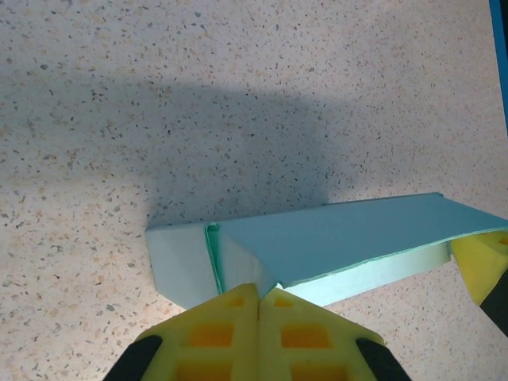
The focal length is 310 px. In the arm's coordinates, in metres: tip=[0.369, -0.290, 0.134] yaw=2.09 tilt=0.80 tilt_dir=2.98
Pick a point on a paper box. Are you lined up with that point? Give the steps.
Paper box: pixel (348, 236)
Where the gripper would land, going straight down: (192, 278)
Error right in the picture ≈ 0.048 m
Error up in the picture ≈ 0.019 m
Picture right, in the arm's axes = (cos(yaw), sin(yaw)) = (cos(2.09), sin(2.09)) = (-0.496, 0.868)
Picture up, in the arm's axes = (-sin(yaw), cos(yaw)) = (-0.868, -0.496)
Move = error right × picture right + error up × picture up = 0.048 × (-0.496, 0.868) + 0.019 × (-0.868, -0.496) = (-0.040, 0.032) m
Target = tip + move = (0.369, -0.290) + (-0.040, 0.032) = (0.329, -0.258) m
Length of the move = √((-0.040)² + 0.032²) = 0.051 m
Lined up (within 0.02 m)? 0.051 ≥ 0.02, so no
